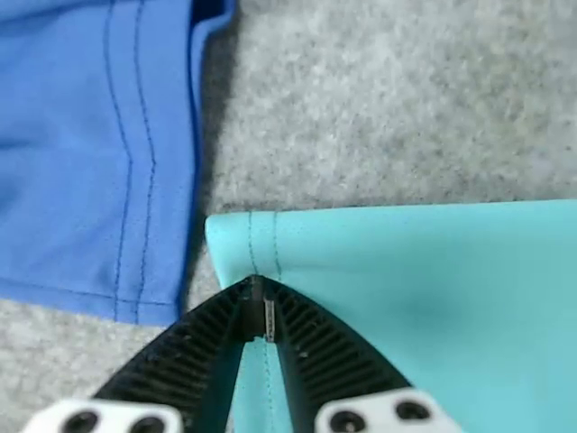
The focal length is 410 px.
The depth of the blue shirt at (x=82, y=153) is 11 centimeters.
The depth of the spot at pixel (x=94, y=349) is 13 centimeters.
The depth of the spot at pixel (x=470, y=146) is 11 centimeters.
The depth of the spot at pixel (x=566, y=401) is 12 centimeters.
The depth of the spot at pixel (x=14, y=336) is 13 centimeters.
